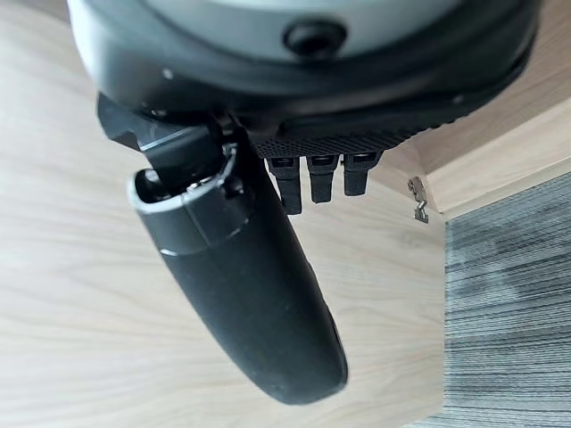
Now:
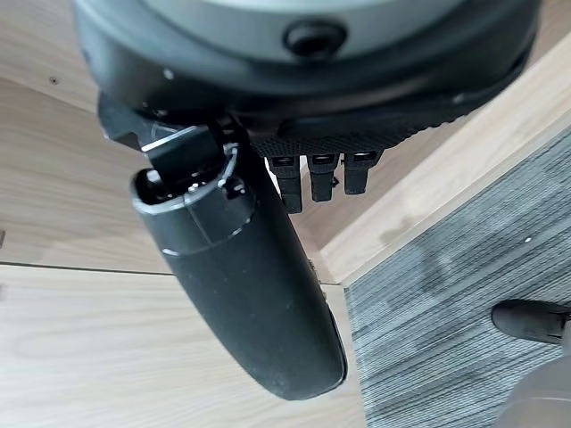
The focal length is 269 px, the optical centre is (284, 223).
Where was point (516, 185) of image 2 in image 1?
out of view
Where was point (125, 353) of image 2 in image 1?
hidden
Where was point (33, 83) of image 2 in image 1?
out of view
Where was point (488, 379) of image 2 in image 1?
out of view
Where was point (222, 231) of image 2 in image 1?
on the gripper
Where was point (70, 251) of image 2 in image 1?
hidden
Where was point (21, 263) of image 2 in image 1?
hidden
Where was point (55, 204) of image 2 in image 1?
hidden
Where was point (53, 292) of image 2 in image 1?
hidden
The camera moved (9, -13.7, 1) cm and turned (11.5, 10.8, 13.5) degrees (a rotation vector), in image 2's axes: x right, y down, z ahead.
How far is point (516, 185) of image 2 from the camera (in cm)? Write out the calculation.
In image 1: out of view, so can't triangulate
Estimated depth: about 53.6 cm
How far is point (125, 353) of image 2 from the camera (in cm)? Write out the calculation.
In image 1: hidden, so can't triangulate
Estimated depth: about 33.2 cm
